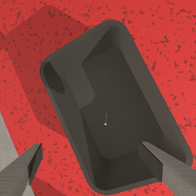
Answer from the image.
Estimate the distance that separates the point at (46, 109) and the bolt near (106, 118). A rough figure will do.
Approx. 11 cm.

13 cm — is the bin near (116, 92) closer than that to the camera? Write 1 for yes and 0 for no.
0

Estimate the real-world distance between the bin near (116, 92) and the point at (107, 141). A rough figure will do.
Approx. 8 cm.

